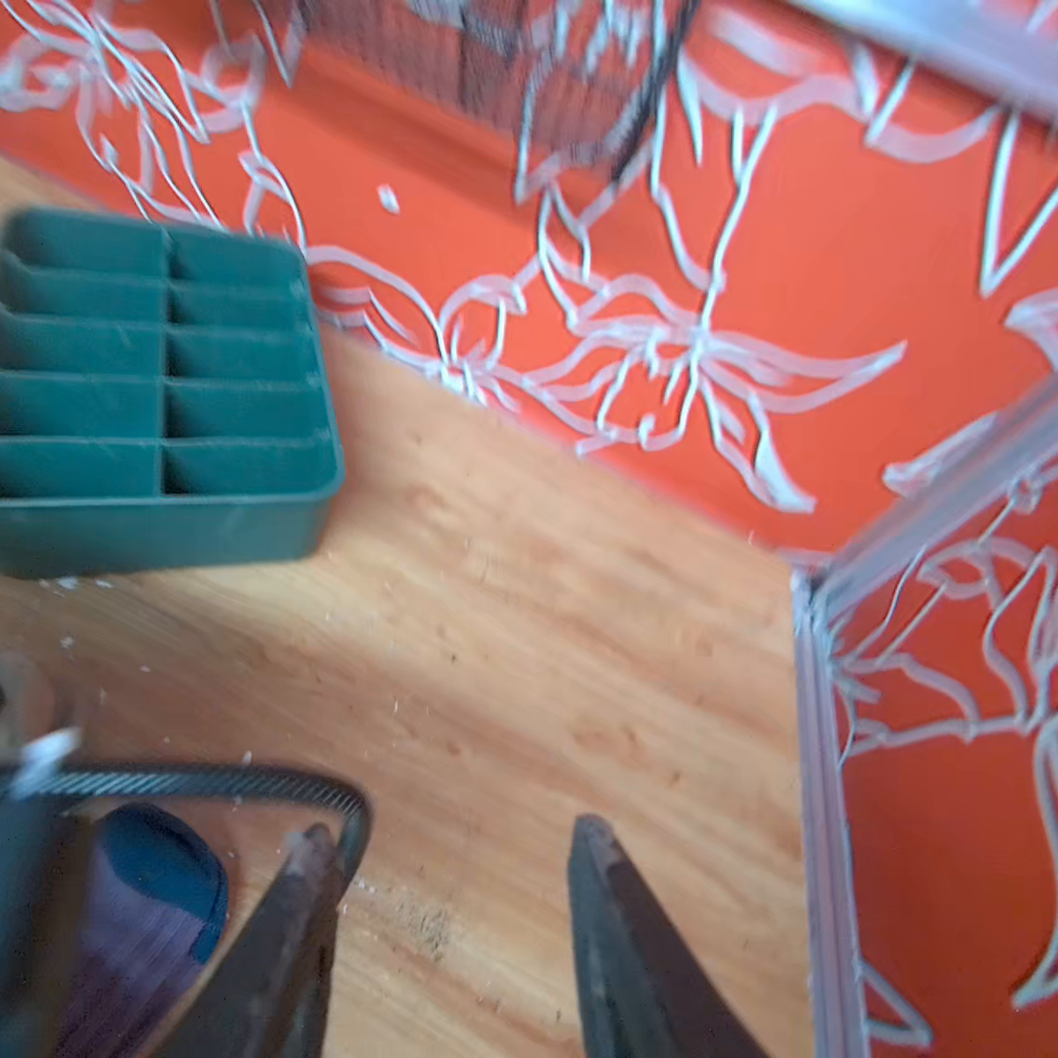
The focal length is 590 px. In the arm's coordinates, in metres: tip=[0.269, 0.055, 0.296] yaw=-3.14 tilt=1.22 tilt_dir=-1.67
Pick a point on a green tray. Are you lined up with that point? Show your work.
Green tray: pixel (133, 443)
Spot straight below the gripper: (305, 1014)
Error right in the picture ≈ -0.164 m
Error up in the picture ≈ 0.272 m
Picture right, in the arm's axes = (cos(yaw), sin(yaw)) = (cos(-3.14), sin(-3.14)) = (-1.000, -0.002)
Picture up, in the arm's axes = (-sin(yaw), cos(yaw)) = (0.002, -1.000)
Move = error right × picture right + error up × picture up = -0.164 × (-1.000, -0.002) + 0.272 × (0.002, -1.000) = (0.165, -0.272) m
Goal = tip + move = (0.269, 0.055) + (0.165, -0.272) = (0.434, -0.217) m
Length of the move = √(0.165² + (-0.272)²) = 0.318 m
Lined up (within 0.02 m)? 0.318 ≥ 0.02, so no
